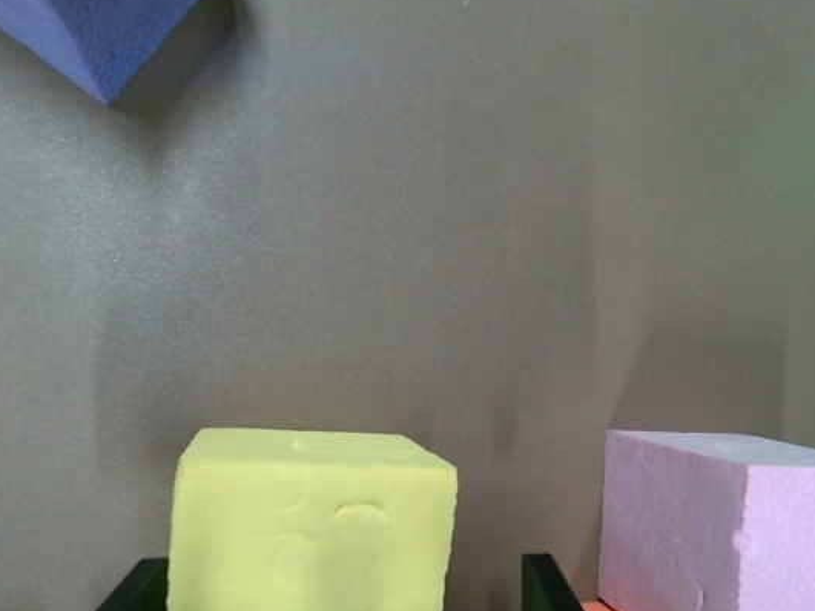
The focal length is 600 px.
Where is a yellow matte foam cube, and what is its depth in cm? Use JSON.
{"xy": [313, 536], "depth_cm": 12.5}
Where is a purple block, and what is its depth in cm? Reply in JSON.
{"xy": [740, 536], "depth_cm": 14.8}
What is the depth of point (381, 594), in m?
0.127
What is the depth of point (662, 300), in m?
0.213
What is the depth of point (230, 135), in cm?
18.2
